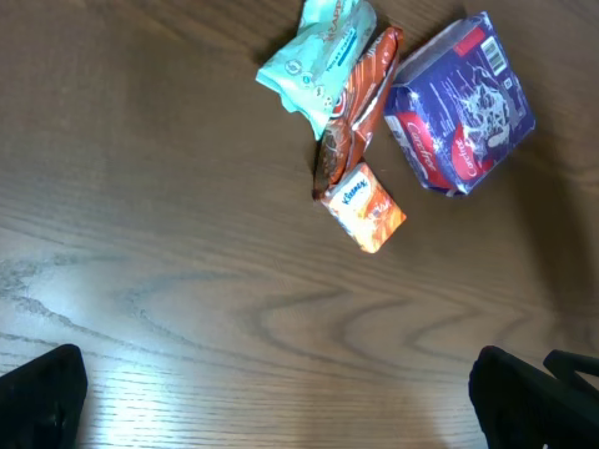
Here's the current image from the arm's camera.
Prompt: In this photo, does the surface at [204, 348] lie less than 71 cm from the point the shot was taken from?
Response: Yes

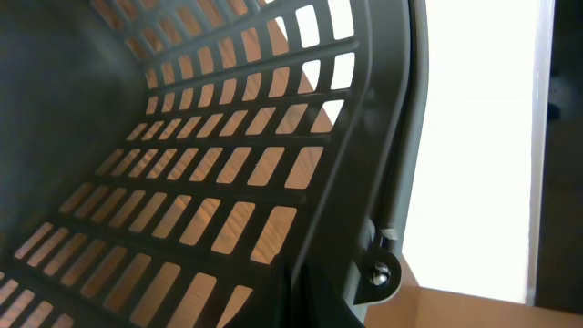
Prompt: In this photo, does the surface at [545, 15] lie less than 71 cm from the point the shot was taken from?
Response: Yes

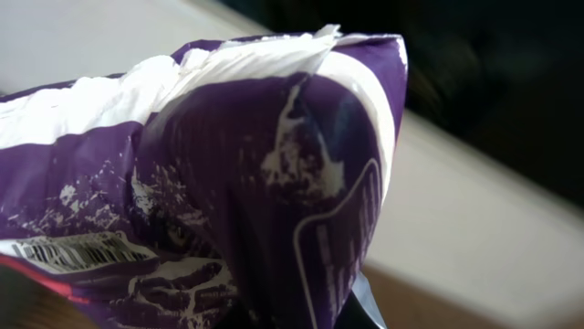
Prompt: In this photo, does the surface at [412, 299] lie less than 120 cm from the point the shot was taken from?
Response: Yes

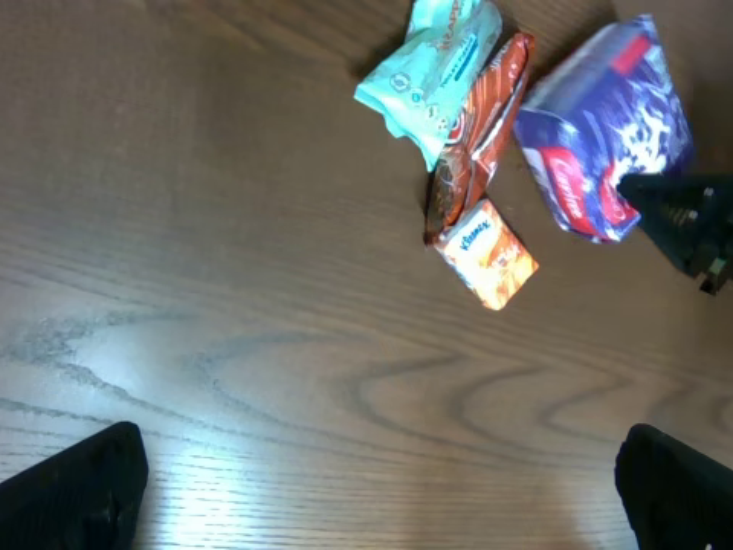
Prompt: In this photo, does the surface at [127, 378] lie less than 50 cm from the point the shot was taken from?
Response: Yes

